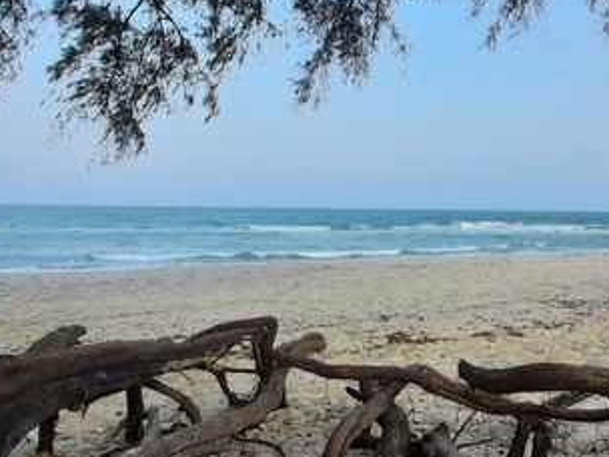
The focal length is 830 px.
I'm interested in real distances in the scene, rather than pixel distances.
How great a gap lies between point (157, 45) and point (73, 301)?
8.79 m

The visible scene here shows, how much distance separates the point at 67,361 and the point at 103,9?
205cm

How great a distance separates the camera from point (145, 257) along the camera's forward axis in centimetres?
2525

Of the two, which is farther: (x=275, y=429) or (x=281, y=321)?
(x=281, y=321)

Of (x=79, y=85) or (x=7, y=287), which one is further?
(x=7, y=287)

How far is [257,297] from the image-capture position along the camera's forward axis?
1264cm

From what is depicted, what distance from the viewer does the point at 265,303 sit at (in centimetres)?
1187

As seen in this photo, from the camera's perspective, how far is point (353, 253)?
89.6ft

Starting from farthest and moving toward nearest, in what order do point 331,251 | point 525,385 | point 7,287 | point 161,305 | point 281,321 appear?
point 331,251
point 7,287
point 161,305
point 281,321
point 525,385

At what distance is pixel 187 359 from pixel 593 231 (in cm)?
4754

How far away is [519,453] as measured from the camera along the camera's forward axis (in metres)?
2.89

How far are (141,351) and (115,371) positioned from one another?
12 centimetres

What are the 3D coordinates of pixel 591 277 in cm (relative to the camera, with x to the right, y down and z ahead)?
(538, 92, 1532)

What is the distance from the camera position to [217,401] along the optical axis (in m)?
4.96

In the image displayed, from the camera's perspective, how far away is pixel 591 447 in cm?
336

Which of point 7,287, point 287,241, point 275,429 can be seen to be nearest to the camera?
point 275,429

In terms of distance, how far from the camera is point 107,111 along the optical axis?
4310 mm

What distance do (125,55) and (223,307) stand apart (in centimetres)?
735

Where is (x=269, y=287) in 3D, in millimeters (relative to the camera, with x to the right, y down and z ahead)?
(-605, 1025, 14305)

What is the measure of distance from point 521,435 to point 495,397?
25 cm

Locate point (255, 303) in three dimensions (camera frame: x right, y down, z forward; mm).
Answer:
(-701, 1078, 11838)

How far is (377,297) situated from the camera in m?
12.4

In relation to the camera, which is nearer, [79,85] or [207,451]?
[207,451]
